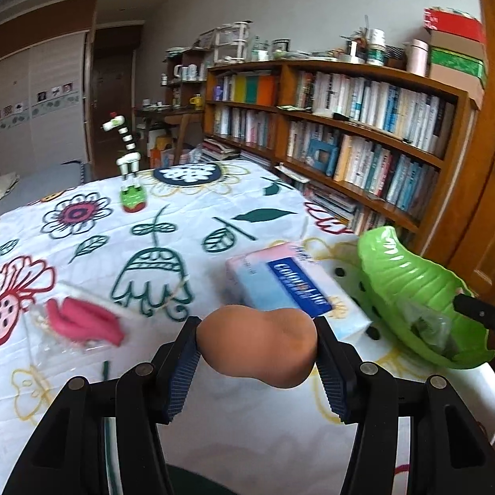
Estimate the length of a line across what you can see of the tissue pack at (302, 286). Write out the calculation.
Actual size ≈ 13.0 cm
Edge pixels: (229, 259), (357, 306)
Size in the image = √((357 - 229)² + (306 - 259)²) = 136 px
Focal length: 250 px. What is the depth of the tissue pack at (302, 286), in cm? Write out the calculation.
Depth = focal length · actual size / size in the image = 250 · 13.0 / 136 = 23.9 cm
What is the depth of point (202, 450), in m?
0.14
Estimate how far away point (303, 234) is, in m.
0.37
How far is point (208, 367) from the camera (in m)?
0.20
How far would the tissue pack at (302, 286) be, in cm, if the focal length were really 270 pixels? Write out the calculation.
Depth = focal length · actual size / size in the image = 270 · 13.0 / 136 = 25.8 cm
